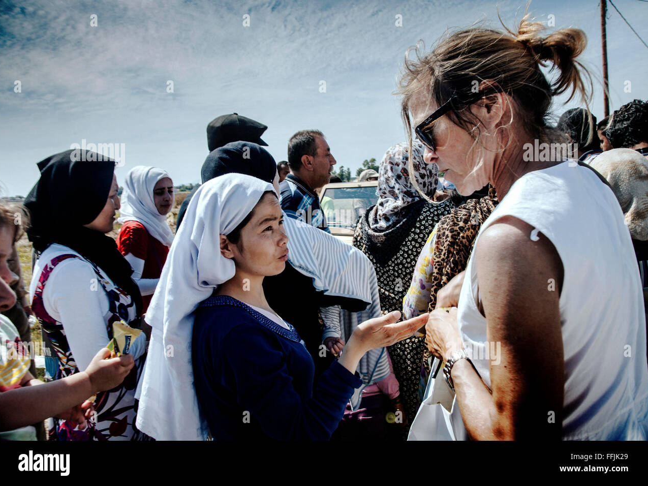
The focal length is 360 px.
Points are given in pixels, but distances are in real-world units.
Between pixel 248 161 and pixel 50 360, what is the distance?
150 centimetres

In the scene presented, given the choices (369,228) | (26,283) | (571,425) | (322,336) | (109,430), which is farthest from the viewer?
(26,283)

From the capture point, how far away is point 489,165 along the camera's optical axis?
1.23 meters

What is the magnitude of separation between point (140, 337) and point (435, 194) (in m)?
2.31

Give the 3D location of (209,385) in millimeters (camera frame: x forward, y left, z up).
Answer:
(1263, 398, -496)

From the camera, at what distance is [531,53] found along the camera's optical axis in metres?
1.21

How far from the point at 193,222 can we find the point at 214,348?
479 millimetres

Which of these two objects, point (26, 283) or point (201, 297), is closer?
point (201, 297)

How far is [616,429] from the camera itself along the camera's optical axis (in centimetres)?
99

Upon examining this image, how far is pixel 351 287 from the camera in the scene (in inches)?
79.2

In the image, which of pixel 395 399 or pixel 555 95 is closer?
pixel 555 95

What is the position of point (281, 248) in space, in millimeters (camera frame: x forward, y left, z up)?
(1494, 176, -22)

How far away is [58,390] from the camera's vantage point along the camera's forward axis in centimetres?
132

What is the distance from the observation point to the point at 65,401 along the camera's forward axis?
52.2 inches

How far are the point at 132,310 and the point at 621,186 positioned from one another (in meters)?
3.00

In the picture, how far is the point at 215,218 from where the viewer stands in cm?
134

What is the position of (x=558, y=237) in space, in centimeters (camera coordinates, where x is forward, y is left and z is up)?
(86, -55, 1)

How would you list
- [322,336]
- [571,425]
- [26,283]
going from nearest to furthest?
[571,425] → [322,336] → [26,283]

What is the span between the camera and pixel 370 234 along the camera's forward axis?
2.55m

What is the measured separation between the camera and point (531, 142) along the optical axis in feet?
3.91

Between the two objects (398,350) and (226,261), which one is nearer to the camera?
(226,261)

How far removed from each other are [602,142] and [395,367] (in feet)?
10.2

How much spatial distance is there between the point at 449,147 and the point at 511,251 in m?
0.54
